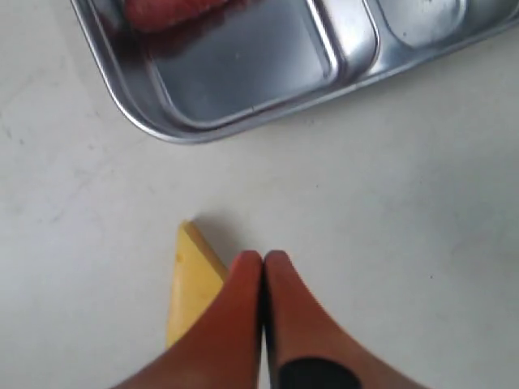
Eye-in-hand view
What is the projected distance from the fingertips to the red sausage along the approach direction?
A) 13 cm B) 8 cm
A
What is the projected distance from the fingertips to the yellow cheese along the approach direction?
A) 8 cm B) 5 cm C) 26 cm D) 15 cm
A
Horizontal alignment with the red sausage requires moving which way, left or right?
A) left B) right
A
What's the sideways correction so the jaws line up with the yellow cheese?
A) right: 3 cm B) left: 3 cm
B
